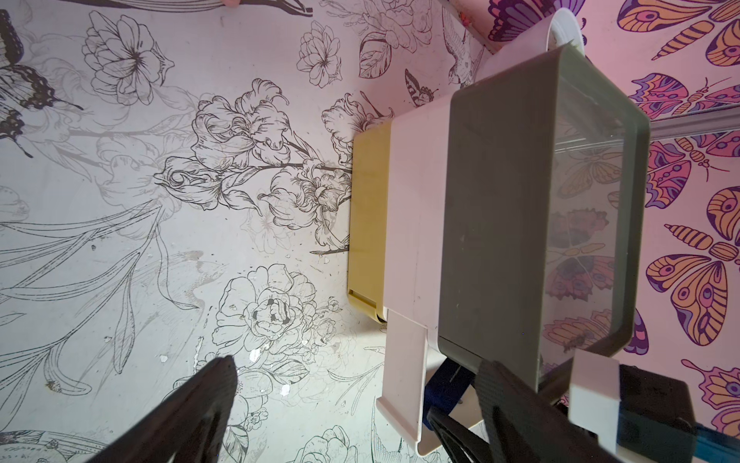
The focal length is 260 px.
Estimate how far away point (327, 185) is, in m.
0.306
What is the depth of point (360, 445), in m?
0.355
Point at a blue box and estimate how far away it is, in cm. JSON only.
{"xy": [444, 384], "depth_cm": 23.2}
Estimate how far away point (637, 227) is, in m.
0.241
